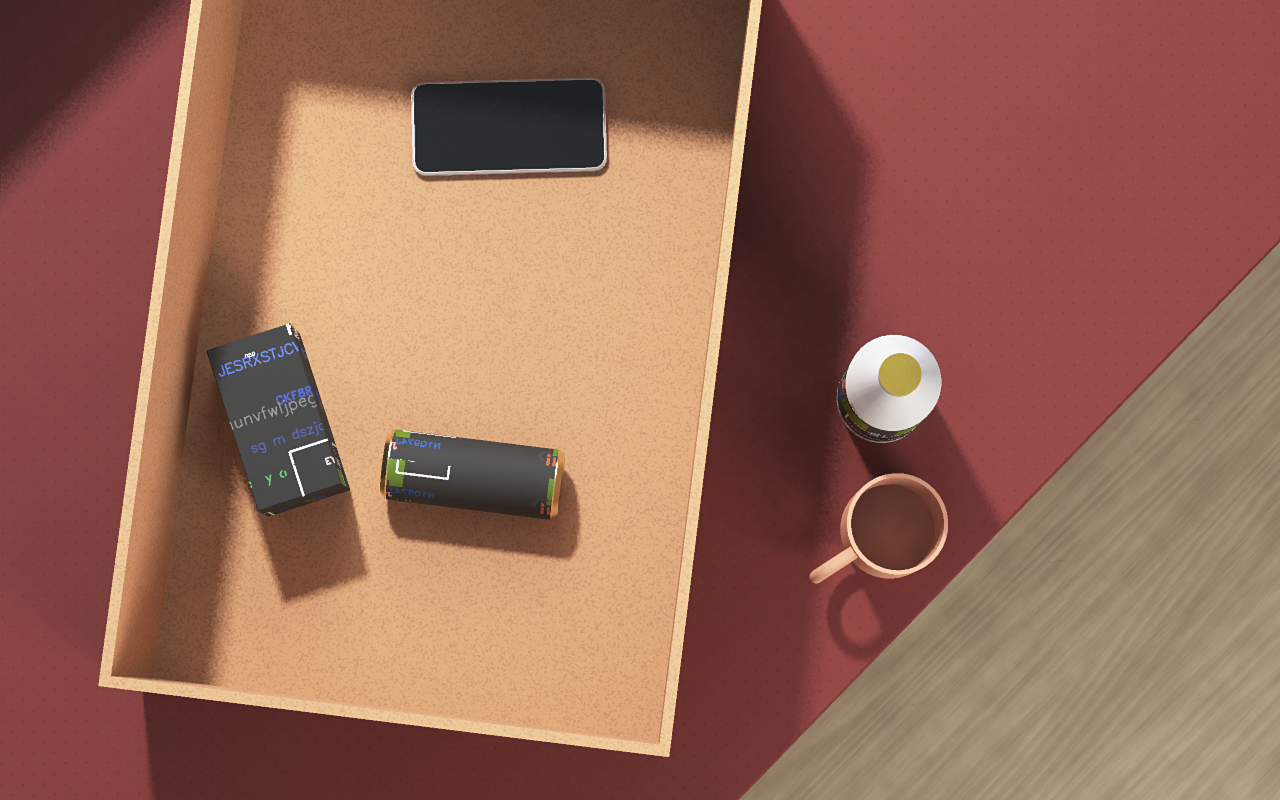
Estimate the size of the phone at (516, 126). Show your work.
True span ≈ 14.7 cm
Edge pixels: (412, 129), (605, 124)
Span in pixels = √((605 - 412)² + (129 - 124)²) = 193 px
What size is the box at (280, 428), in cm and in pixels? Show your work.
True span ≈ 13.0 cm
Edge pixels: (251, 336), (305, 504)
Span in pixels = √((305 - 251)² + (504 - 336)²) = 176 px
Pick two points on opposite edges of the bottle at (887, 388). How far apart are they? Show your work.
True span ≈ 6.7 cm
Edge pixels: (855, 356), (920, 421)
Span in pixels = √((920 - 855)² + (421 - 356)²) = 92 px
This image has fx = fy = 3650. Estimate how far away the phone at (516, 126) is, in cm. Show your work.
Distance = focal length · true span / span in pixels = 3650 · 14.7 / 193 = 278.0 cm
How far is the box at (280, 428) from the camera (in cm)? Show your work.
Distance = focal length · true span / span in pixels = 3650 · 13.0 / 176 = 269.6 cm
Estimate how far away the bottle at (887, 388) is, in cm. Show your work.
Distance = focal length · true span / span in pixels = 3650 · 6.7 / 92 = 265.8 cm
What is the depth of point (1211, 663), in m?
3.58
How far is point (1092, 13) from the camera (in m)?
2.80
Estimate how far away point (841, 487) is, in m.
2.77
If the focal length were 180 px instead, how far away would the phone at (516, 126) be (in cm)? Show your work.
Distance = focal length · true span / span in pixels = 180 · 14.7 / 193 = 13.7 cm
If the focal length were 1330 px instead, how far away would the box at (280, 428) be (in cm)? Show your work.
Distance = focal length · true span / span in pixels = 1330 · 13.0 / 176 = 98.2 cm
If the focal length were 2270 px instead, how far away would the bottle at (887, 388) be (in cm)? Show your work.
Distance = focal length · true span / span in pixels = 2270 · 6.7 / 92 = 165.3 cm
